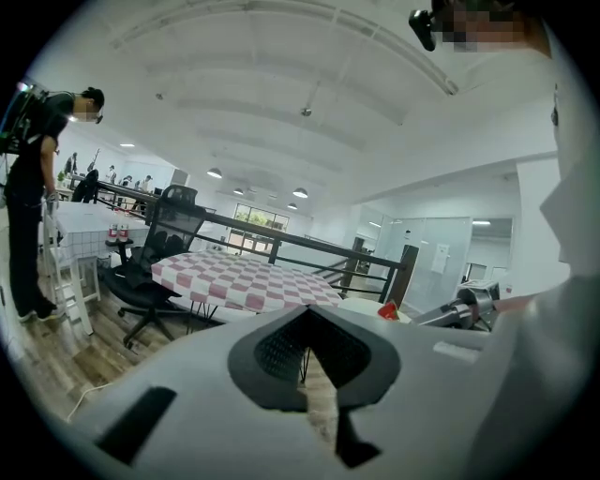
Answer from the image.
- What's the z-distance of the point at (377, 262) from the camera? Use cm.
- 155 centimeters
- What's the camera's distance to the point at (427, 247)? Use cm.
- 306 centimeters
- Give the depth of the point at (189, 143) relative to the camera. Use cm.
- 378 centimeters
